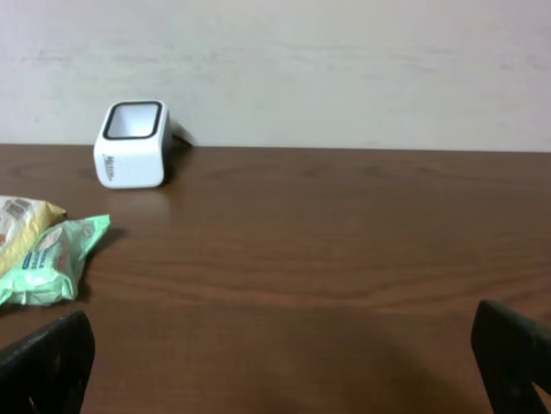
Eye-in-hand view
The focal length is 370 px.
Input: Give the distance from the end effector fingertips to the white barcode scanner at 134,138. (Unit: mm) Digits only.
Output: 442
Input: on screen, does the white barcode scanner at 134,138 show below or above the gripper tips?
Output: above
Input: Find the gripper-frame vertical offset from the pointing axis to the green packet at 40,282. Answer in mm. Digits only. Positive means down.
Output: 113
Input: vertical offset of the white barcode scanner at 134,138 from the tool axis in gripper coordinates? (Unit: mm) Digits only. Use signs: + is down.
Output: 50
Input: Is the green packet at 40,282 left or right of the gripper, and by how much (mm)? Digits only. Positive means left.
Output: 194
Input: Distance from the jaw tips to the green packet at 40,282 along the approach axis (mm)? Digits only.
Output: 177
